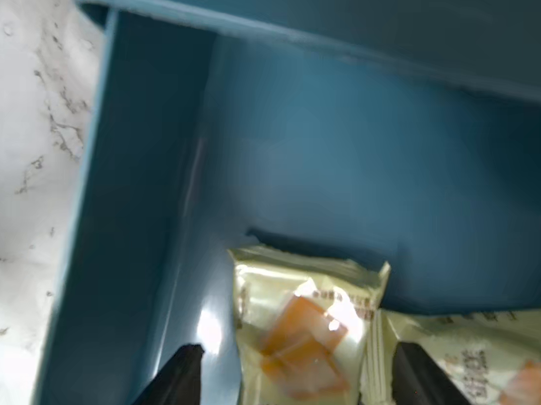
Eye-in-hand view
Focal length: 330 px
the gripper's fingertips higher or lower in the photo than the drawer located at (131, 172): Lower.
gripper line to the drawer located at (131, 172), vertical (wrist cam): 5.0 cm up.
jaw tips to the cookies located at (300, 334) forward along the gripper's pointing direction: 0.7 cm.
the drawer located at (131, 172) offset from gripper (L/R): 4.3 cm to the left.
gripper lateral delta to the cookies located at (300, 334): 0.3 cm to the right.
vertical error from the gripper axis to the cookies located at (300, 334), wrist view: 0.5 cm up.
